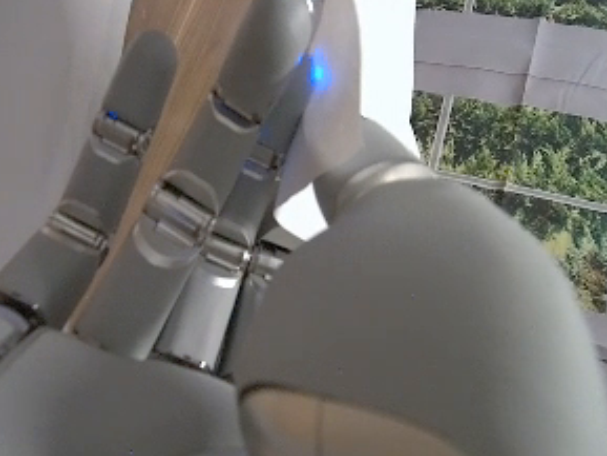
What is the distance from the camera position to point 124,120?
11.4 cm

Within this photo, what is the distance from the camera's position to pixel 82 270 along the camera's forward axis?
0.102m

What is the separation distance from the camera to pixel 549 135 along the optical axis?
2.006 ft

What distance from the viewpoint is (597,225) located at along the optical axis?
55.5 cm

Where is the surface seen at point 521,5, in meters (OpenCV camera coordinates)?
(0.300, -0.288, 0.720)

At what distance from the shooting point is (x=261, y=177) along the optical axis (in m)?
0.119

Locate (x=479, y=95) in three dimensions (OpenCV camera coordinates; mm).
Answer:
(221, -156, 646)

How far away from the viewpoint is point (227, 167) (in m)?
0.111

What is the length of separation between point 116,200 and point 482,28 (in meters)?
0.701

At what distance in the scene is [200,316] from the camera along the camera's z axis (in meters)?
0.110

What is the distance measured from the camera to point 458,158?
1.981 feet

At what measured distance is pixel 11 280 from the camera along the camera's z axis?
0.092 metres

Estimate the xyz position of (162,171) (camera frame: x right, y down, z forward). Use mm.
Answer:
(-164, -60, 523)

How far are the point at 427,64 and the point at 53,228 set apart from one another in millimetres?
647
